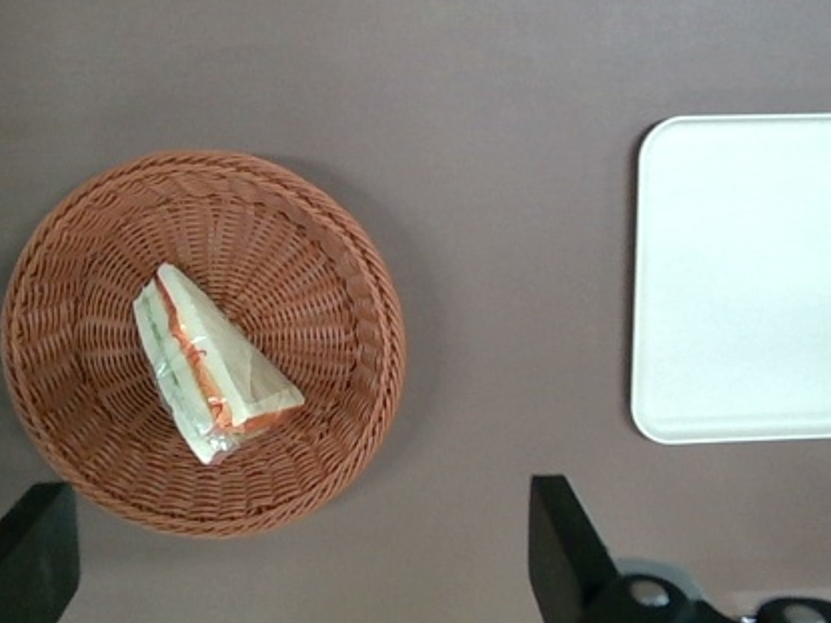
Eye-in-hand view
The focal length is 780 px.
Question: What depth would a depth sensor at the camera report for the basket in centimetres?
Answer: around 59.2 centimeters

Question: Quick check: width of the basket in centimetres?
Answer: around 29.3 centimeters

